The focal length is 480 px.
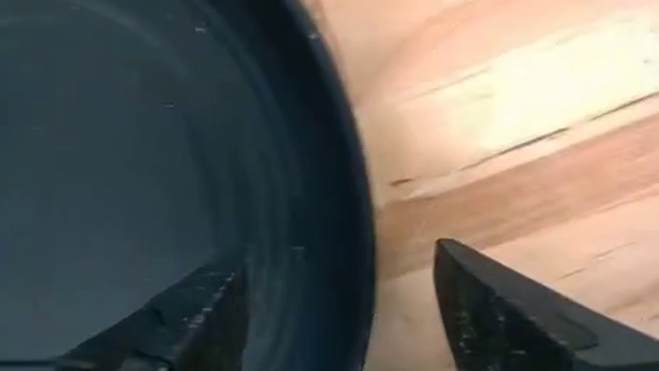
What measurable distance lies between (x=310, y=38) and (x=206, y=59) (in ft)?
0.098

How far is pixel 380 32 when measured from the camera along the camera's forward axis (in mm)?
119

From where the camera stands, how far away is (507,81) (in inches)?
4.60

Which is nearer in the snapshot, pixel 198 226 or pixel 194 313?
pixel 194 313

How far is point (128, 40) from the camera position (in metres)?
0.126

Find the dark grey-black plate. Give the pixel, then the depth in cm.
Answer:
(41, 135), 13.0 cm

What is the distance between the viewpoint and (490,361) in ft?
0.270

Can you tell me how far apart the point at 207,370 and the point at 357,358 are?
5.4cm

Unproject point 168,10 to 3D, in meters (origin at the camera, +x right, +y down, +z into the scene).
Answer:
(-0.044, -0.047, 0.125)

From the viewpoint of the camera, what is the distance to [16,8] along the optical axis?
0.128 meters

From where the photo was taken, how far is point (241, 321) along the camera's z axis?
0.090 meters

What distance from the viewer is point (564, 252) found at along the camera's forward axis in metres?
0.119

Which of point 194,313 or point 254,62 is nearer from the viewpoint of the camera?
point 194,313

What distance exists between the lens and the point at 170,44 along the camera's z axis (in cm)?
12.5

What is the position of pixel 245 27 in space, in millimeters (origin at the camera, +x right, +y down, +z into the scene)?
(-22, -41, 122)

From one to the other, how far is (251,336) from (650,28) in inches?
4.78

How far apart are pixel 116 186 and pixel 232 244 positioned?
0.122 feet
